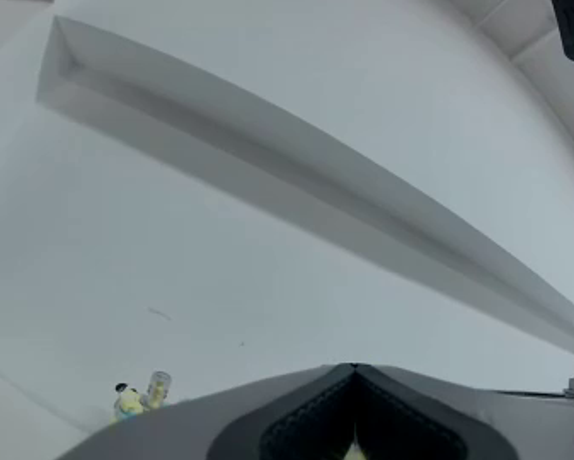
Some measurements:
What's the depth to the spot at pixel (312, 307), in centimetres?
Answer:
54.0 centimetres
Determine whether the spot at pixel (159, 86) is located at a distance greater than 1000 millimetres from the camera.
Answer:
no
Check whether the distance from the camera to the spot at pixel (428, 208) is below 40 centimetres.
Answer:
no
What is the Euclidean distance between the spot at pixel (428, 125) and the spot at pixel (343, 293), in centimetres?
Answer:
49.7 centimetres
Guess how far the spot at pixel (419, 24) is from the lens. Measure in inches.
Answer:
30.9 inches
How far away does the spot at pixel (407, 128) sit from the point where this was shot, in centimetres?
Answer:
55.9 centimetres
